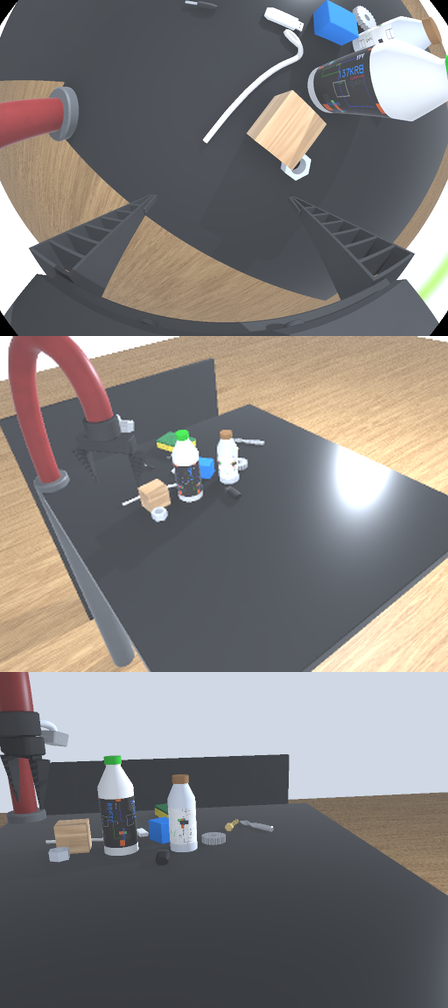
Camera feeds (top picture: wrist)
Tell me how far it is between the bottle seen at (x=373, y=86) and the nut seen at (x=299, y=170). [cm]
13 cm.
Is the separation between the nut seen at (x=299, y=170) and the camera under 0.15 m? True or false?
False.
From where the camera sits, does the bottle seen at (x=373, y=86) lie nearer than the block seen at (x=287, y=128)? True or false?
True.
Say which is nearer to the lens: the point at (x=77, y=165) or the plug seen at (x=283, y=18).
The plug seen at (x=283, y=18).
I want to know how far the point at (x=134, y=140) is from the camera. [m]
0.19 m.
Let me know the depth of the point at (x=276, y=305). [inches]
71 in.
